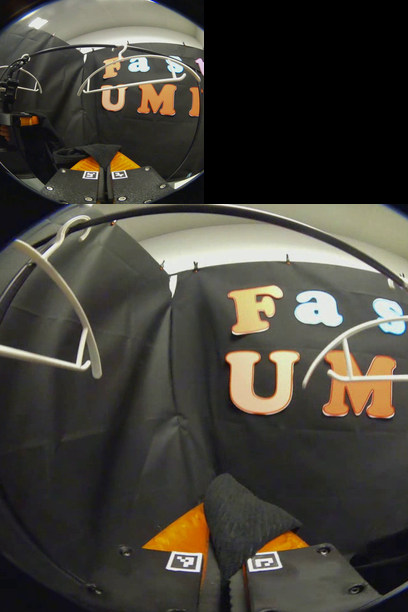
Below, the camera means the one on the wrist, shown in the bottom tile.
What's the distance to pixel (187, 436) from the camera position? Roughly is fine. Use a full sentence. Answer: Measured from the camera, pixel (187, 436) is 0.98 meters away.
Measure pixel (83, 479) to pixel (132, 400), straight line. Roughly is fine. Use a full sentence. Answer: Pixel (83, 479) and pixel (132, 400) are 0.41 meters apart.
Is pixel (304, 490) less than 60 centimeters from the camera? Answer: no
